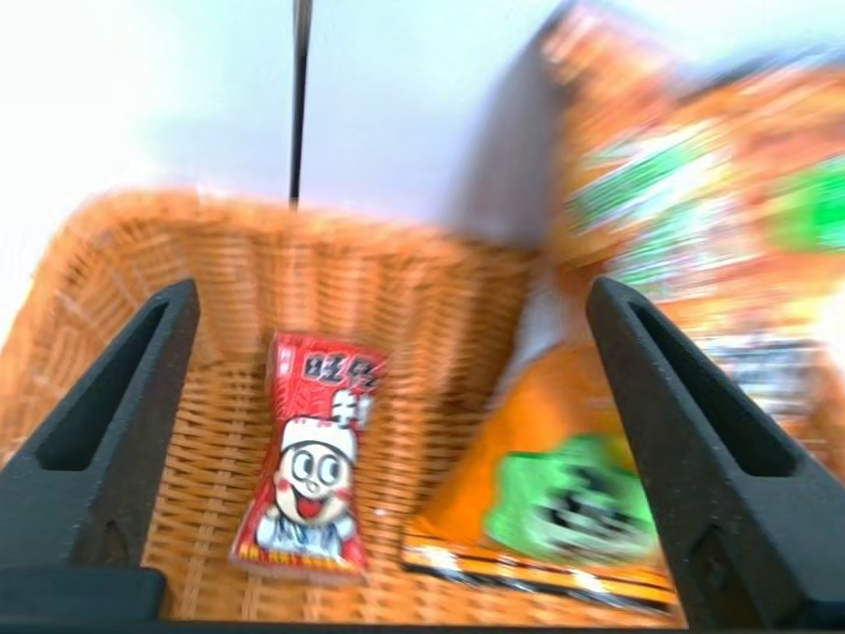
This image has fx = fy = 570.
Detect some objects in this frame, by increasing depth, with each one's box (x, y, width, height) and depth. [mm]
- orange snack bag: [401, 343, 274, 266]; 188 mm
- red candy packet: [230, 333, 156, 248]; 195 mm

